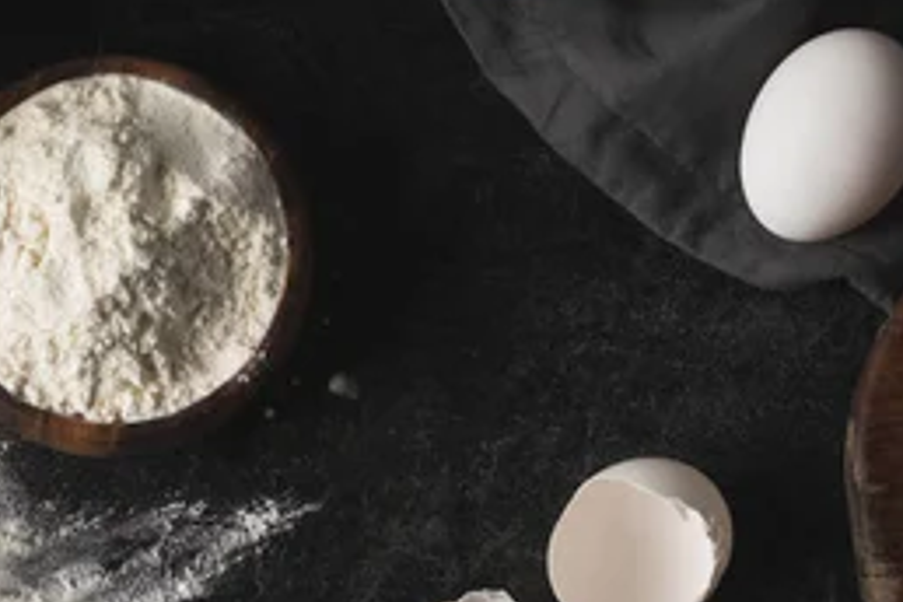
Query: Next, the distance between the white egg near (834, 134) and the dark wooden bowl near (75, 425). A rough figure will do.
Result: 0.21 metres
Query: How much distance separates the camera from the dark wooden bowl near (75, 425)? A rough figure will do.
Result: 0.86 metres
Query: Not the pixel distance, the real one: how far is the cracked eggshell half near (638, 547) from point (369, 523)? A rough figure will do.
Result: 0.08 metres
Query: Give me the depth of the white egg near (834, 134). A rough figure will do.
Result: 0.84 metres
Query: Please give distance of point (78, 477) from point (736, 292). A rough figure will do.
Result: 0.19 metres
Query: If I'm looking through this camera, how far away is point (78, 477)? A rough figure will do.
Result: 0.90 metres
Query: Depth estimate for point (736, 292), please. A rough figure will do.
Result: 0.90 metres
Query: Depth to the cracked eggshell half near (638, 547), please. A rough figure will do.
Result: 0.88 metres
